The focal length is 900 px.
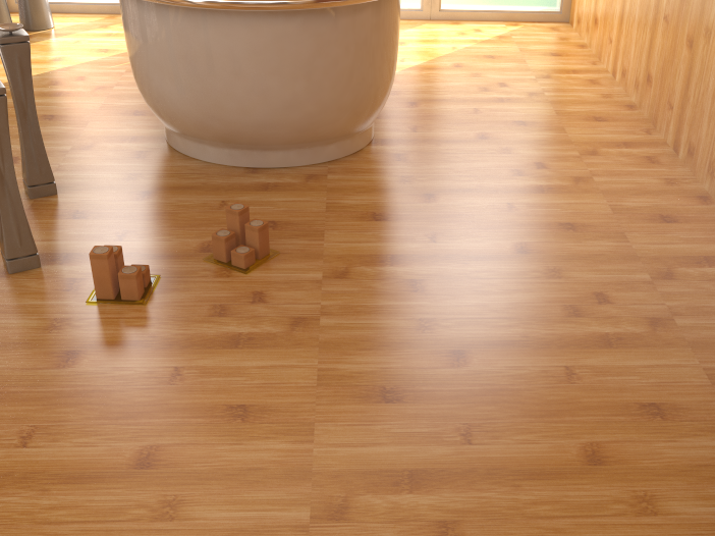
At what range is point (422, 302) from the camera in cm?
216

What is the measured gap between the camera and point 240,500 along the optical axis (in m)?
1.57

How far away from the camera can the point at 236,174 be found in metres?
2.82

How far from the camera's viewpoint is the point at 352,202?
265 cm

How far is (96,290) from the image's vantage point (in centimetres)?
215

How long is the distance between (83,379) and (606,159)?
185 cm

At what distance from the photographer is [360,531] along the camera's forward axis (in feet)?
4.93

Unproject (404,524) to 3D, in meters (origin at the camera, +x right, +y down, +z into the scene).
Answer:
(0.08, 0.44, 1.52)

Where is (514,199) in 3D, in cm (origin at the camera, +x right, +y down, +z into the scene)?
(47, -20, 268)

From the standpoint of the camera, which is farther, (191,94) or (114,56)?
(114,56)

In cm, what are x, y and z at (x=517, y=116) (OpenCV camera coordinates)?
(59, -55, 331)

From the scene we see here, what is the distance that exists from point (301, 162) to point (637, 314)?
121cm

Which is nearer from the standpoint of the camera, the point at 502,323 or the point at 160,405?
the point at 160,405

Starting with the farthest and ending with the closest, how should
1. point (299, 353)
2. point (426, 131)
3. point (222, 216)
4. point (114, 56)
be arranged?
point (114, 56)
point (426, 131)
point (222, 216)
point (299, 353)

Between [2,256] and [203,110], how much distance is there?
72 centimetres

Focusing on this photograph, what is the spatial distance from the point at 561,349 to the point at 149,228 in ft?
3.84

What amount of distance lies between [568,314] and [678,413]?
404mm

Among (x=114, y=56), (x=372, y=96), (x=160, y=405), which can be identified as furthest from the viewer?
(x=114, y=56)

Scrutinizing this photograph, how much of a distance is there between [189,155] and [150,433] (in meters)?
1.38

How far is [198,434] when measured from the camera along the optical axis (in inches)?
67.9

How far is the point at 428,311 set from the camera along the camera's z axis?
2.12 meters

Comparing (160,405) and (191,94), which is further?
(191,94)

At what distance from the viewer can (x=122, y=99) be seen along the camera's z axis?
3415 mm
